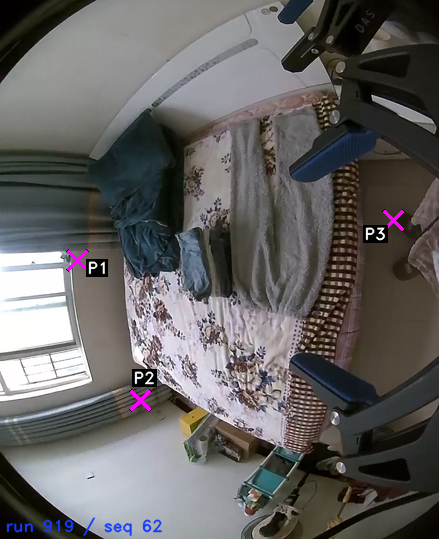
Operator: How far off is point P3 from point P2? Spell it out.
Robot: Two thousand eight hundred forty-three millimetres.
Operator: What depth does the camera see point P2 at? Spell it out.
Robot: One thousand eight hundred eighty-eight millimetres.
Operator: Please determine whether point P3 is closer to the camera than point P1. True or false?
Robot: True.
